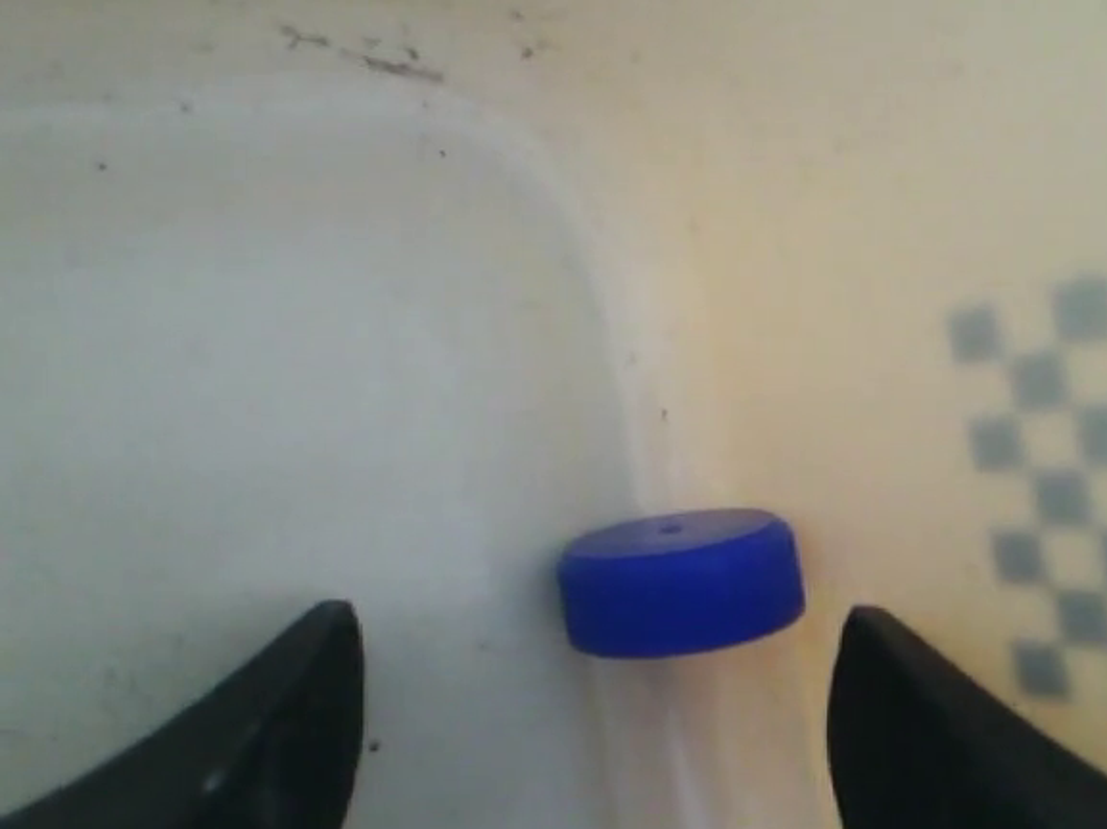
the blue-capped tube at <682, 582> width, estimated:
1.2 inches.
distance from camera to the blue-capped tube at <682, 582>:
4.5 inches.
